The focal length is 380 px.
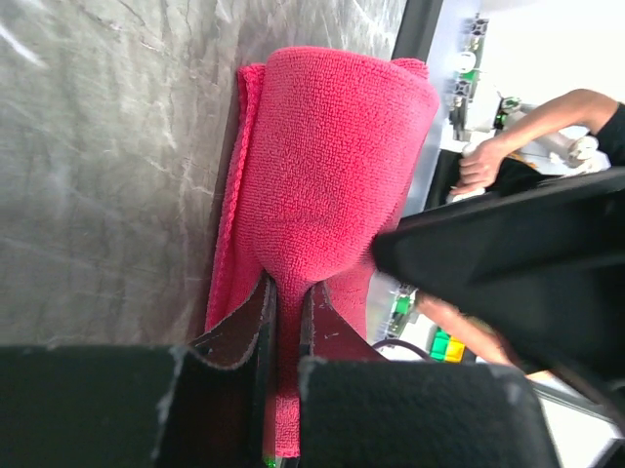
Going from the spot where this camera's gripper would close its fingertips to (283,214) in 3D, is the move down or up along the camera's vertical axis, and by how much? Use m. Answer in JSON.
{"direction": "up", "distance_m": 0.025}

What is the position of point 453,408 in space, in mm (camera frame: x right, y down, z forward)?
(12, 14, 31)

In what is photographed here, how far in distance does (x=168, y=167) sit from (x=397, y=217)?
0.080 m

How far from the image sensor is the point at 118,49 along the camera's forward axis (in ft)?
0.295

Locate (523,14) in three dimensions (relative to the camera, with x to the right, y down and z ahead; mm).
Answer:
(452, -473, 803)

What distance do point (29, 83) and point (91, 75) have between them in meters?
0.014

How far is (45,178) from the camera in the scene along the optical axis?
0.271ft

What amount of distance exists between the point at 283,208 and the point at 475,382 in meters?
0.099

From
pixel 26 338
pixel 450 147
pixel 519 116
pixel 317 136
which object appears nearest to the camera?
pixel 26 338

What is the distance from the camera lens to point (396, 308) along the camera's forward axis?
2.798 feet

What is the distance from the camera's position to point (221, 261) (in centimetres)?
14.2

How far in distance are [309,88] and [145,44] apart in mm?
46

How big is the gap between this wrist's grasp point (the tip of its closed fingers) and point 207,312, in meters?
0.037

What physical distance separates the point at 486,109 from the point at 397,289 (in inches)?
19.05

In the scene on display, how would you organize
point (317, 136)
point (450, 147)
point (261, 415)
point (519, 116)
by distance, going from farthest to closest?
point (450, 147)
point (519, 116)
point (317, 136)
point (261, 415)

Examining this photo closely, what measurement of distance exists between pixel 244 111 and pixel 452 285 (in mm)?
94

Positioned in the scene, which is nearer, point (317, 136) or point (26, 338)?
point (26, 338)

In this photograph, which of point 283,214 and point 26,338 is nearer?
point 26,338

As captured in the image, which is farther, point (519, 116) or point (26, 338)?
point (519, 116)

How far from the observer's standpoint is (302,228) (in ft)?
0.411

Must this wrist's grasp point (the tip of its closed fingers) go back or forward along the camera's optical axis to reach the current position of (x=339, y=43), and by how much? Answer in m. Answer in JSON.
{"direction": "forward", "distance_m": 0.053}

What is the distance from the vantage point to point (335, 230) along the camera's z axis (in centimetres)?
12.6

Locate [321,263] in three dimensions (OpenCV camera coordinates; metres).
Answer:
(0.004, 0.009, 0.127)

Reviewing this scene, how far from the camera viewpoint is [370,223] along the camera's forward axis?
0.128 meters

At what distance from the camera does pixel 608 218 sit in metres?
0.117

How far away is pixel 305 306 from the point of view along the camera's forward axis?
112 mm

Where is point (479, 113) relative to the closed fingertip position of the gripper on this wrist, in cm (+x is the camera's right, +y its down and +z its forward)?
(40.2, -30.8, 74.6)
